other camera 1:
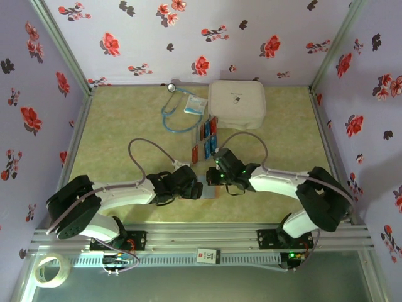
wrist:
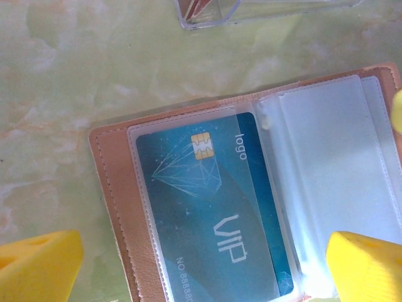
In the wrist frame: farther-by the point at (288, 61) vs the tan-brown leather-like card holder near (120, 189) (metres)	0.023
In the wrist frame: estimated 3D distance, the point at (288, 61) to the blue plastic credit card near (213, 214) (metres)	0.087
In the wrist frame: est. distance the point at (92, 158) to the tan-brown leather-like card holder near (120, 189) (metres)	0.020
